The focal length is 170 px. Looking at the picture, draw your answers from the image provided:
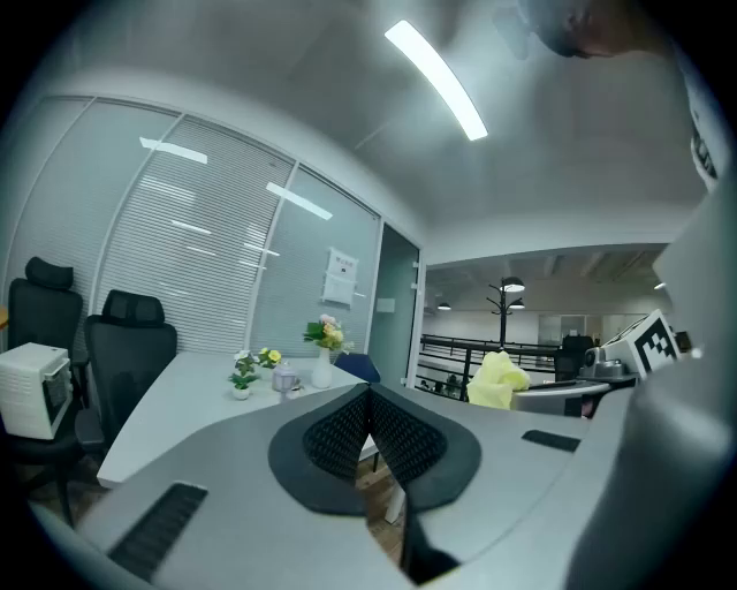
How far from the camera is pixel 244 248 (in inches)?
41.20

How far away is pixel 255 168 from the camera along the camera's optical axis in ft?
3.470

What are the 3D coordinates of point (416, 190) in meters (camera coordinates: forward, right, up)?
(2.326, 0.714, 1.589)

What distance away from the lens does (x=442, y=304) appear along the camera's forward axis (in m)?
3.993

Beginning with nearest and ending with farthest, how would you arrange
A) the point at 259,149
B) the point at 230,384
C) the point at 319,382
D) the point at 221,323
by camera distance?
1. the point at 230,384
2. the point at 319,382
3. the point at 221,323
4. the point at 259,149

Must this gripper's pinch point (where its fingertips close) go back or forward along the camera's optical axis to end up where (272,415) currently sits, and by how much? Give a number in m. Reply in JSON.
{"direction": "back", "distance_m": 0.043}

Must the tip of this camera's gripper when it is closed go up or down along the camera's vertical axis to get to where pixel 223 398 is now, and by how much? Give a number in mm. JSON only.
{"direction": "down", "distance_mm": 312}

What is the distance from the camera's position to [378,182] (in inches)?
79.99

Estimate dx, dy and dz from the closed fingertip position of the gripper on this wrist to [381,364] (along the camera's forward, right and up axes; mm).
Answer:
(2404, 188, -983)

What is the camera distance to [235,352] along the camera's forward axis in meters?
0.973

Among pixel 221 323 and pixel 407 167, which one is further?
pixel 407 167

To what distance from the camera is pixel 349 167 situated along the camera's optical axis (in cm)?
171.5

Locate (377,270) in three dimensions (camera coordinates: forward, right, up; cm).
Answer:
(194.7, 9.5, 29.6)

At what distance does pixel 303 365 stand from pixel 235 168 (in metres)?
1.575

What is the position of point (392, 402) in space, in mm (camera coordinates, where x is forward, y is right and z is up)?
(80, 12, -55)

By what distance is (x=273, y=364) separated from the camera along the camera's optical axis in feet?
2.443

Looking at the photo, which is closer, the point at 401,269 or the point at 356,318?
the point at 356,318

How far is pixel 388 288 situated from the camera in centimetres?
272.2

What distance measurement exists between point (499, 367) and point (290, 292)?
136.8 centimetres

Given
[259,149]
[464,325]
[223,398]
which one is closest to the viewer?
[223,398]

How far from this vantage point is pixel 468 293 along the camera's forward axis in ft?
12.424

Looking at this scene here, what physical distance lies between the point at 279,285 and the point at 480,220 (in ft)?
8.847

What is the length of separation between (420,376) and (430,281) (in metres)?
2.275

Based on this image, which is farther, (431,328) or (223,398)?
(431,328)

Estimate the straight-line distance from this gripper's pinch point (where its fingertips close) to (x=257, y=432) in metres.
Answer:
0.078

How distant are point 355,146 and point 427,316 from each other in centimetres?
412.1

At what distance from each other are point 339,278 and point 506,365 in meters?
1.536
